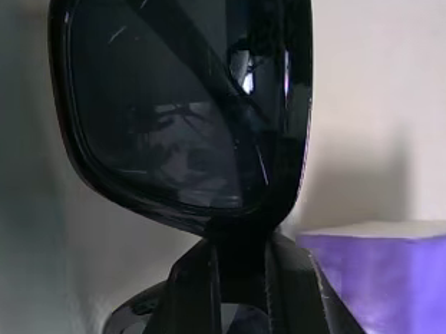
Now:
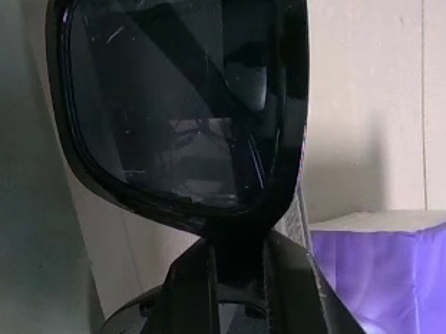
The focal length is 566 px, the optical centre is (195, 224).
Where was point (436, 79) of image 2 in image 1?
out of view
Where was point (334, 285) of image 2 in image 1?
[338, 289]
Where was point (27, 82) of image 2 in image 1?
[25, 81]
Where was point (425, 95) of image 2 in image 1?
out of view
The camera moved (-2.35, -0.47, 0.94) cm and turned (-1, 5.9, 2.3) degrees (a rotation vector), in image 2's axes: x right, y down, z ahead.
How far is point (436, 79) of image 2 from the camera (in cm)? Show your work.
Match in image 1: out of view, so can't triangulate
Depth by eye ≈ 42.5 cm
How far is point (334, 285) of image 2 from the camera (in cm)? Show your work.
Match in image 1: (338, 289)
Lens distortion: small
Without the rotation = (338, 289) rotated by (1, -5.9, -2.3) degrees = (279, 273)
Parallax in x = 279 - 334 = -55 px
Pixels from centre = 279 - 195 = 84 px
Depth = (focal length · move right - pixels from centre · move ahead) / parallax = (566 · (-2.35) - 84 · 0.94) / (-55) = (-1330.1 - 78.96) / (-55) = -1409.06 / (-55) = 25.6 cm
